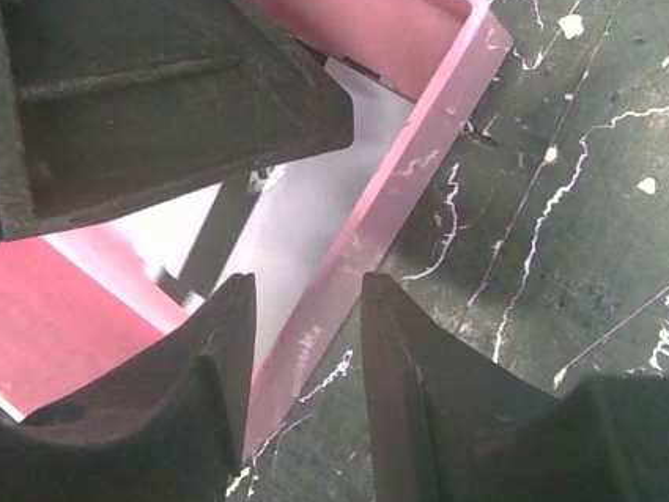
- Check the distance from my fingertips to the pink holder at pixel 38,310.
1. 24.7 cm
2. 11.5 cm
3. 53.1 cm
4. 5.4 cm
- 2. 11.5 cm
